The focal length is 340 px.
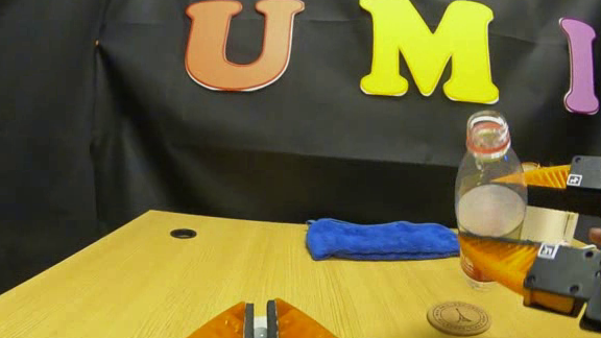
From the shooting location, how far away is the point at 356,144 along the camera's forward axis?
0.75 m

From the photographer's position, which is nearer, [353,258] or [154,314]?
[154,314]

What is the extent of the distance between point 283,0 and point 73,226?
0.89 meters

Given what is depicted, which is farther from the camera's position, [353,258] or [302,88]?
[302,88]

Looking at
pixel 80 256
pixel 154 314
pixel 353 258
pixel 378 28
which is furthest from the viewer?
pixel 378 28

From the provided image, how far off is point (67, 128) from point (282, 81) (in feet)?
1.87

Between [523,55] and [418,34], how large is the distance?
0.931ft

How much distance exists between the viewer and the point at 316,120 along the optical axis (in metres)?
0.76

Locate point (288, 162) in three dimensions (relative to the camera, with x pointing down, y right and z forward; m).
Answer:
(-0.018, -0.027, 0.765)

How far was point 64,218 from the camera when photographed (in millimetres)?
697

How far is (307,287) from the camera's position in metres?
0.45

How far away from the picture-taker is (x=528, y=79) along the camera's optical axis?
0.66 m

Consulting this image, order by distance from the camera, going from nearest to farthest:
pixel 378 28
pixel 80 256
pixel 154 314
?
1. pixel 154 314
2. pixel 80 256
3. pixel 378 28

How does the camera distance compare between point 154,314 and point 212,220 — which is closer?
point 154,314

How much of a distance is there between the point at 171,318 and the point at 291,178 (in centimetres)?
49.6

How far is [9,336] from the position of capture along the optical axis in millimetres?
190

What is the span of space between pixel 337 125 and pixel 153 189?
1.684 ft

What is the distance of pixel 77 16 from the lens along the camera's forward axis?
670mm

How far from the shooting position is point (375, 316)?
37.4 centimetres

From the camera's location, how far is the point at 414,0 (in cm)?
70.5

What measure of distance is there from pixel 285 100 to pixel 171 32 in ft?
1.29

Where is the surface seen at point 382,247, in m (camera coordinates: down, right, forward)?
(0.159, 0.149, 0.571)

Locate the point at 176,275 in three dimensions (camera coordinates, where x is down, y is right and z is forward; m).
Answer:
(0.176, -0.174, 0.432)
